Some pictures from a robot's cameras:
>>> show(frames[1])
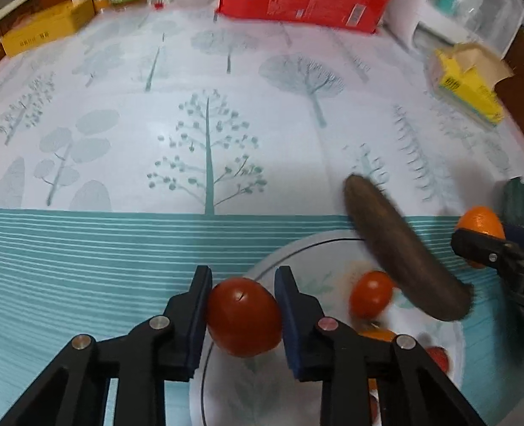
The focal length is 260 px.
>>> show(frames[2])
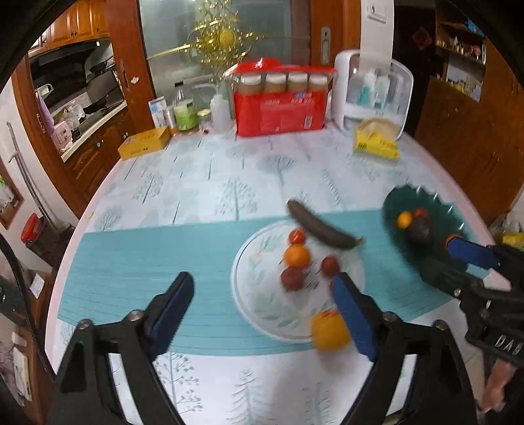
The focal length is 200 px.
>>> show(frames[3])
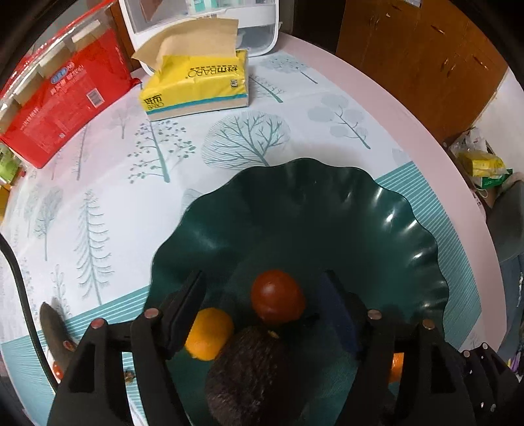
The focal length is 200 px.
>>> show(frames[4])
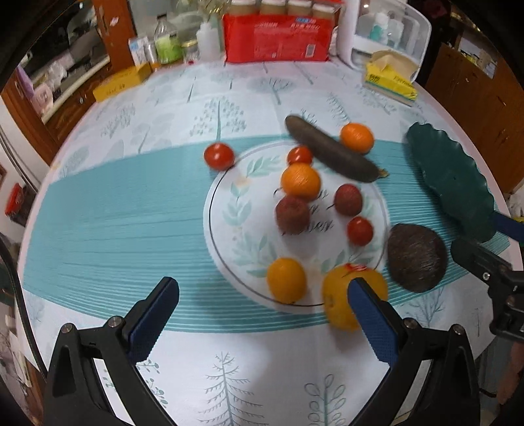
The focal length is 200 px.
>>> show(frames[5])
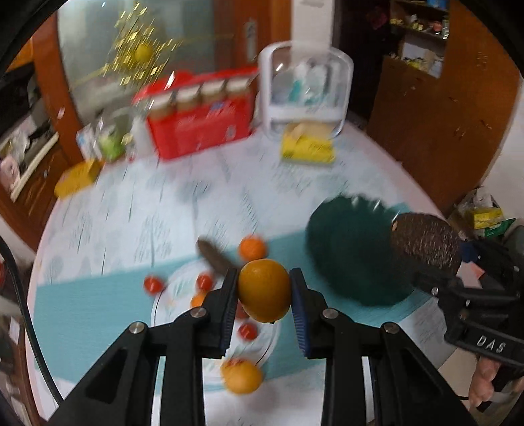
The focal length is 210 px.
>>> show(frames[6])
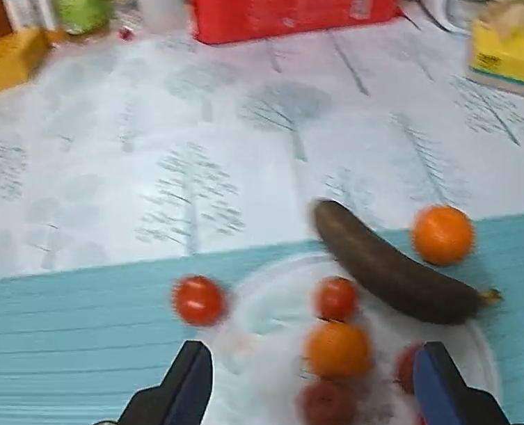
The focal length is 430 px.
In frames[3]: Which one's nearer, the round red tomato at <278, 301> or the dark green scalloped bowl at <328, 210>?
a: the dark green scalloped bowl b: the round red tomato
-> b: the round red tomato
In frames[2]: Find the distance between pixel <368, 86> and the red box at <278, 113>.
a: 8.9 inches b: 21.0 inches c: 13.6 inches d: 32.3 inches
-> c: 13.6 inches
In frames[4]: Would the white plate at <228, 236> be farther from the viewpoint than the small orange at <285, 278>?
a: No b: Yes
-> b: Yes
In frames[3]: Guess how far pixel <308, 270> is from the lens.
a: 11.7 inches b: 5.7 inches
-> b: 5.7 inches
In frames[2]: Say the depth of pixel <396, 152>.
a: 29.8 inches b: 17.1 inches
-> b: 17.1 inches
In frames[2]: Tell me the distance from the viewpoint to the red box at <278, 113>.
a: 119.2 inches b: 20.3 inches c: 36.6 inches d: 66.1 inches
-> b: 20.3 inches
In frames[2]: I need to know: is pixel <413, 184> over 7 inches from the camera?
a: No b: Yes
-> b: Yes
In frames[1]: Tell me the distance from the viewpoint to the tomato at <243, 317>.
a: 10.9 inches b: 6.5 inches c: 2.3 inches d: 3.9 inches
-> d: 3.9 inches
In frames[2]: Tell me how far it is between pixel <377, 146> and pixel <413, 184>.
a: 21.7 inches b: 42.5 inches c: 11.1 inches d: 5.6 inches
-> d: 5.6 inches
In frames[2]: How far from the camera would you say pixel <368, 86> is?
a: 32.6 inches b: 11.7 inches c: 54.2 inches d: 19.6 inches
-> d: 19.6 inches
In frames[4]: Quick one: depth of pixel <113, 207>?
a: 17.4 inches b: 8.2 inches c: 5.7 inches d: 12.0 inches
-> b: 8.2 inches
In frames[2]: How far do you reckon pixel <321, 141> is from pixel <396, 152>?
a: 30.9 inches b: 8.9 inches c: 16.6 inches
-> b: 8.9 inches
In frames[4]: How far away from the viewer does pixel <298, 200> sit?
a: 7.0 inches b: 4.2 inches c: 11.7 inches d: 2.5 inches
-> a: 7.0 inches
